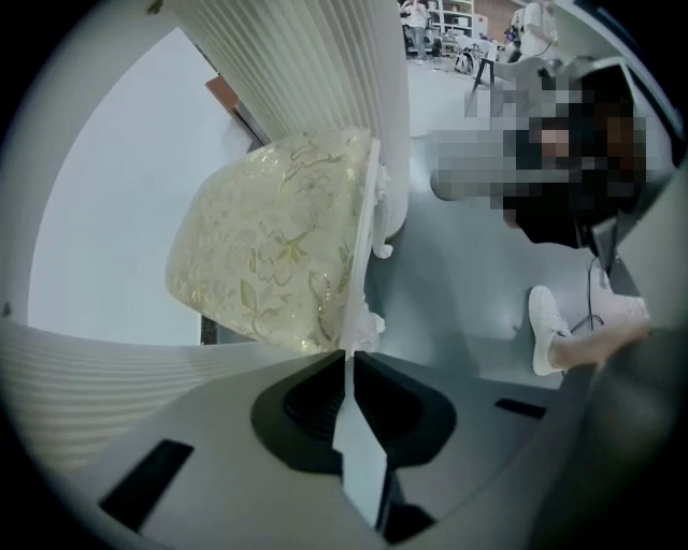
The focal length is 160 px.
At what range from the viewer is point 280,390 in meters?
0.06

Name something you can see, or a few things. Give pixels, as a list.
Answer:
- stool (270, 248)
